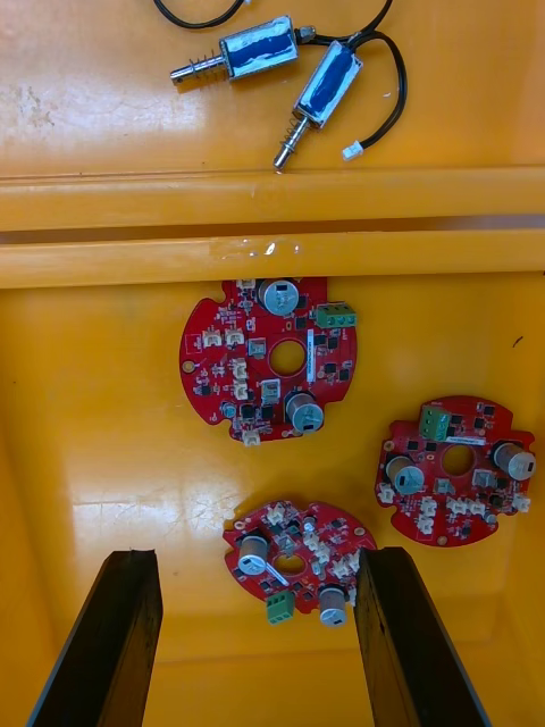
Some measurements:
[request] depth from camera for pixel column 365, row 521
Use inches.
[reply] about 10.7 inches
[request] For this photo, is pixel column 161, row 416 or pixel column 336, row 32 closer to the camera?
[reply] pixel column 336, row 32
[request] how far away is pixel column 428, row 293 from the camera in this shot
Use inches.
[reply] about 9.0 inches
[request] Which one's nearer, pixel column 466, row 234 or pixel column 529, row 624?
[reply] pixel column 466, row 234
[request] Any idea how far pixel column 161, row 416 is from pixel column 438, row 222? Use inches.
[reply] about 6.5 inches
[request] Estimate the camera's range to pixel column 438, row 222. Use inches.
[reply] about 6.1 inches
